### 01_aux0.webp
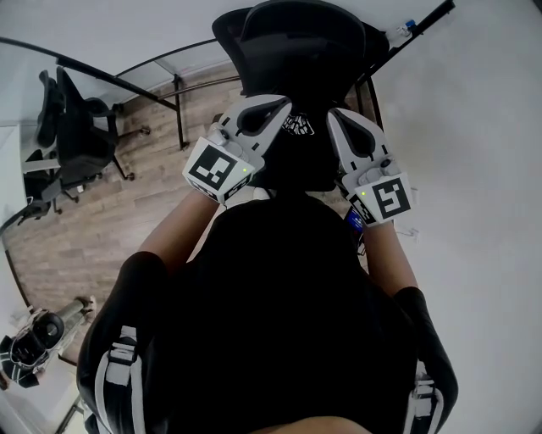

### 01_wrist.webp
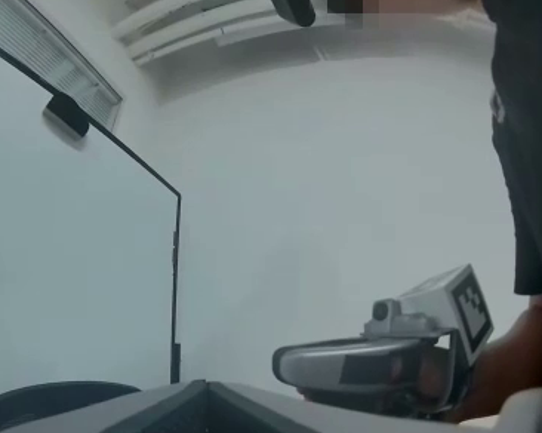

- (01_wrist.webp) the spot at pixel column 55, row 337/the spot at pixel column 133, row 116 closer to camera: The spot at pixel column 55, row 337
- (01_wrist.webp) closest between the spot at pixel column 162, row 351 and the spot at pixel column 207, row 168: The spot at pixel column 162, row 351
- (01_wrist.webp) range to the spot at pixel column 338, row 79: 138.2 cm
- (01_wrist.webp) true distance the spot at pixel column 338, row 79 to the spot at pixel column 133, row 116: 123.4 cm
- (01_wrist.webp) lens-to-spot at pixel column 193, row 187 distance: 110.6 cm
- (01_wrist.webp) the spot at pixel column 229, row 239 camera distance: 97.3 cm
